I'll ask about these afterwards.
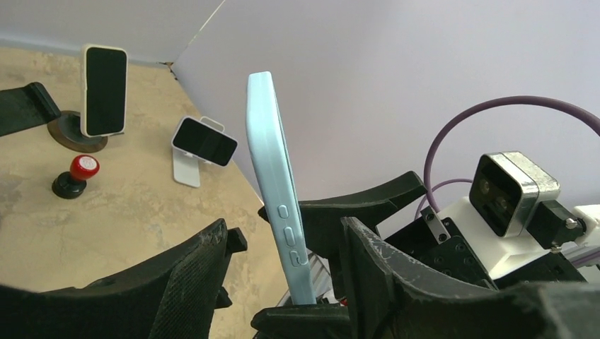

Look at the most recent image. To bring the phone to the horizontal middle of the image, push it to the right.
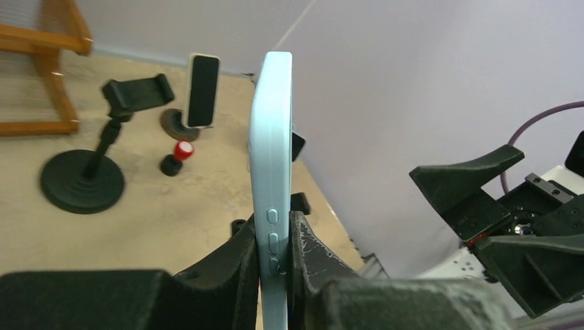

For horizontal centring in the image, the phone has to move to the right.
